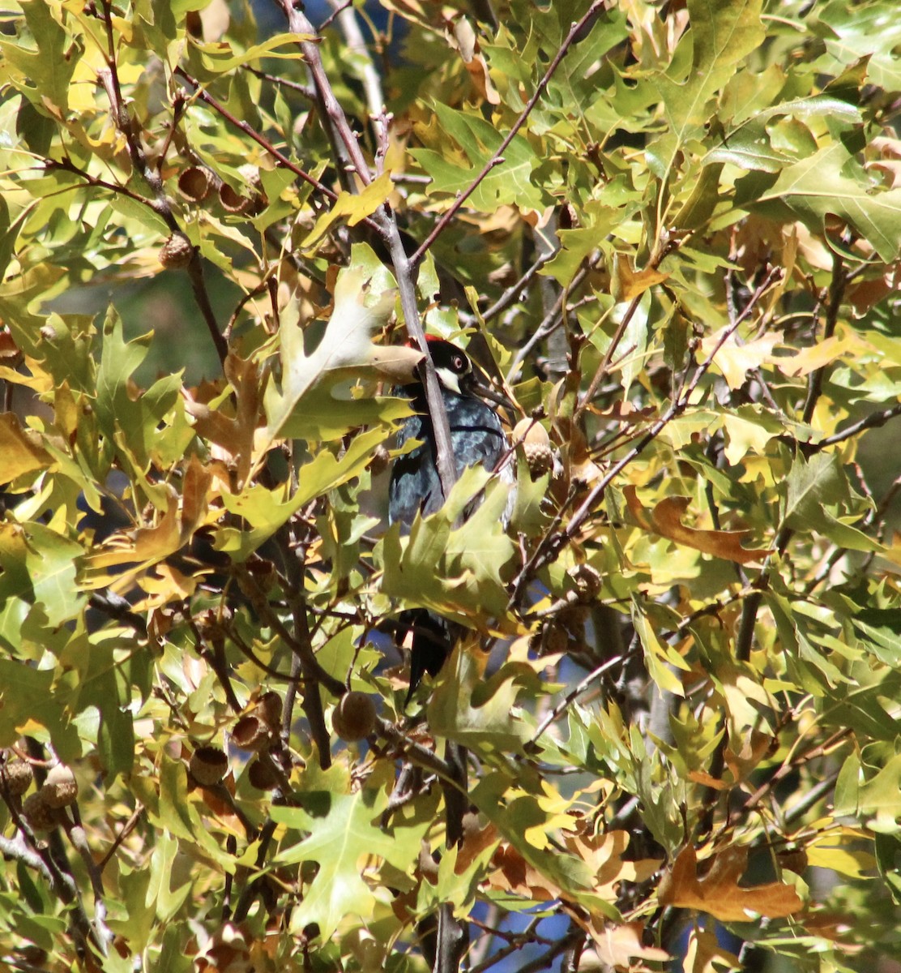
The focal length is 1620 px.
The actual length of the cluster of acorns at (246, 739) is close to 5.6cm.
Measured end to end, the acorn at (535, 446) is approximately 3.1cm.
